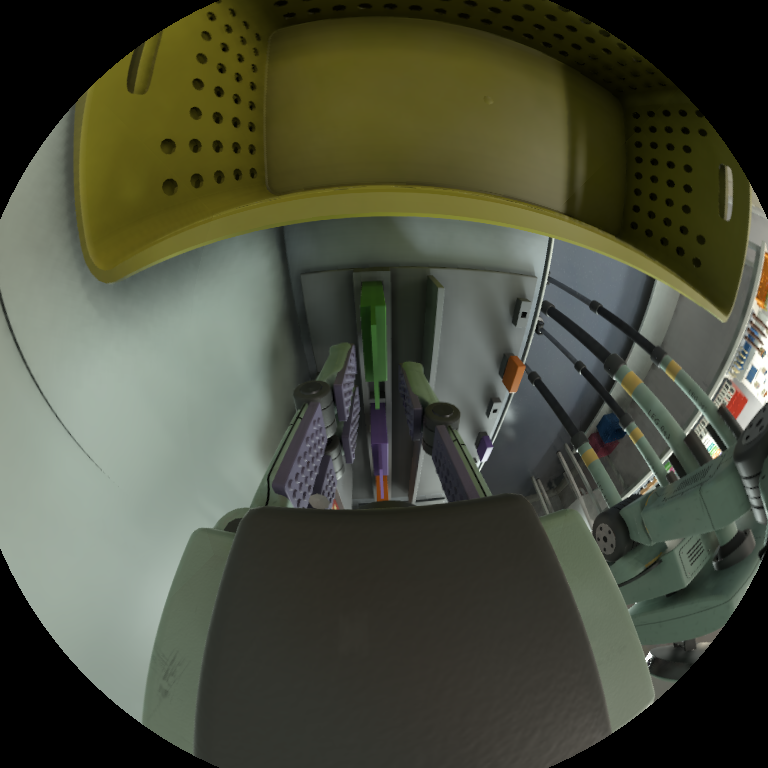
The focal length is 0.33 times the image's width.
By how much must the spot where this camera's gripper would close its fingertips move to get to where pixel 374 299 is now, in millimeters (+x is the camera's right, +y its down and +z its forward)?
(-4, -66, 43)

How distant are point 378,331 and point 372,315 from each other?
0.027 m

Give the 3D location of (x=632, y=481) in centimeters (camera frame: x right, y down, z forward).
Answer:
(226.5, 88.9, 136.3)

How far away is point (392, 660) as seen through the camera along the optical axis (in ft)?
0.031

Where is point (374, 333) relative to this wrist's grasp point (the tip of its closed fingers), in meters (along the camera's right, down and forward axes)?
(-0.003, -0.034, 0.012)

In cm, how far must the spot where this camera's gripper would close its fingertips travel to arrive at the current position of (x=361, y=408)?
20.5

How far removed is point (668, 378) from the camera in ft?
3.451

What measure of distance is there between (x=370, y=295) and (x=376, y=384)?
7.0 centimetres

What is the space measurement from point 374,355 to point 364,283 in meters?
0.093

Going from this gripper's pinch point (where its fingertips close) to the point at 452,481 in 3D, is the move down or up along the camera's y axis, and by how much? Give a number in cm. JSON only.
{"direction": "down", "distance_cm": 2.7}

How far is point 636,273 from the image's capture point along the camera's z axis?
0.895m

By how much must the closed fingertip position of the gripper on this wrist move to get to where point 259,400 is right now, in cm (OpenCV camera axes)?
(-9.2, 0.8, 4.3)

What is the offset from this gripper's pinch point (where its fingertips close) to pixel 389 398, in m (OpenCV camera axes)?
(0.009, 0.013, 0.171)

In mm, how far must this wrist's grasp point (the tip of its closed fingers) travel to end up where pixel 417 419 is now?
34

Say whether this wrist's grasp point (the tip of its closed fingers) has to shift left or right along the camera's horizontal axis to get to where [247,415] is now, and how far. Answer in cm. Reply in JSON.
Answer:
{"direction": "left", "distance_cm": 9.1}

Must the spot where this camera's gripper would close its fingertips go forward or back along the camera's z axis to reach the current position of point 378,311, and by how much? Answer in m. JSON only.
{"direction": "forward", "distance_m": 0.036}

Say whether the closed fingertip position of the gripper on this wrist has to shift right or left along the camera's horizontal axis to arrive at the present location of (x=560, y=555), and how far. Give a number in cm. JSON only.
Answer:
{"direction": "right", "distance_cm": 3.4}

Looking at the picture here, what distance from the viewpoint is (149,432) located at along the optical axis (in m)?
0.067

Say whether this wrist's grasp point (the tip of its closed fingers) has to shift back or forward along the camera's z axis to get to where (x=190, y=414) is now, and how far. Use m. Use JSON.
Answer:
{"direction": "back", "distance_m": 0.037}

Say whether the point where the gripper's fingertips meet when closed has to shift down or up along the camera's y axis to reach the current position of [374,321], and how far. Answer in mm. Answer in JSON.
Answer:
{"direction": "up", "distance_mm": 41}
